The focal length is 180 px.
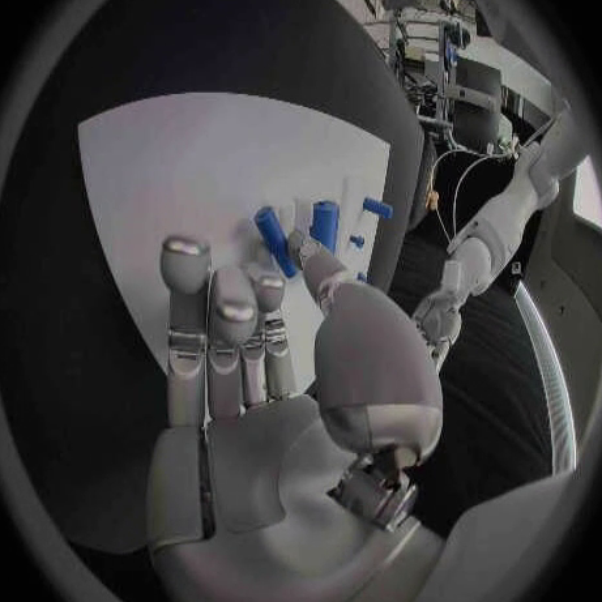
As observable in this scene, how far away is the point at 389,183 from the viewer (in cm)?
31.8

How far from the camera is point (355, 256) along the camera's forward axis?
0.296m

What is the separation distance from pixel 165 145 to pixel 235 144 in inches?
1.83

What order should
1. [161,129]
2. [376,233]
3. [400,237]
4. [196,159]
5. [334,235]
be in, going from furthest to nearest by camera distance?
[400,237] > [376,233] > [334,235] > [196,159] > [161,129]

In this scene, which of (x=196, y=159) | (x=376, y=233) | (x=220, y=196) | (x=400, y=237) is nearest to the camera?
(x=196, y=159)

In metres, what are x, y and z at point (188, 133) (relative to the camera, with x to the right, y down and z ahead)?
(-0.065, -0.078, 0.071)

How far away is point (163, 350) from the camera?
0.108m

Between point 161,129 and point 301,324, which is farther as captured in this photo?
point 301,324

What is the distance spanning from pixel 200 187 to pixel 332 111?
0.488ft

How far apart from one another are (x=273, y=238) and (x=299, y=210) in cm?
5.0

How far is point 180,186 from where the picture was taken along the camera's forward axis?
8.1cm

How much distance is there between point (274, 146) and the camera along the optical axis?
11.6cm

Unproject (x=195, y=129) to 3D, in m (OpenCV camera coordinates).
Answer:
(-0.062, -0.081, 0.073)

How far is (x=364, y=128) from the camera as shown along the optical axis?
0.620ft

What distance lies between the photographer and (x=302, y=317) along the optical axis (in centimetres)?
24.0

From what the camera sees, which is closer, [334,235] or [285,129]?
[285,129]

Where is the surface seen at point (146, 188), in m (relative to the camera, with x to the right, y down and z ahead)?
(-0.086, -0.050, 0.067)

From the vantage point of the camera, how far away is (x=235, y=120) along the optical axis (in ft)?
0.285

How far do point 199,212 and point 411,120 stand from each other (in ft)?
1.748

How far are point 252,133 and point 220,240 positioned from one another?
6.7cm

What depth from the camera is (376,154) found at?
231mm

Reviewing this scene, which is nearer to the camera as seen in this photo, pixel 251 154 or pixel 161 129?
pixel 161 129

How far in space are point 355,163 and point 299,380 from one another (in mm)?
305
